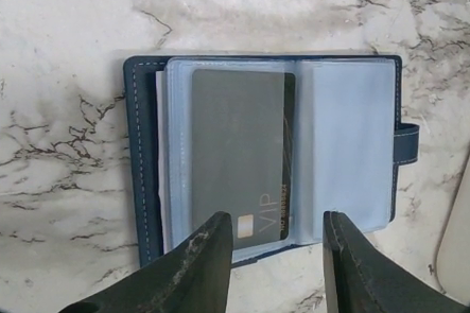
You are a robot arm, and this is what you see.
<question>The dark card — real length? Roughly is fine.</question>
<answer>8 cm</answer>
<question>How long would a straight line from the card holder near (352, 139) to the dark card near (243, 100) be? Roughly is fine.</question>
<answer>7 cm</answer>
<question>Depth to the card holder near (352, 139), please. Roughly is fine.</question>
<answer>25 cm</answer>
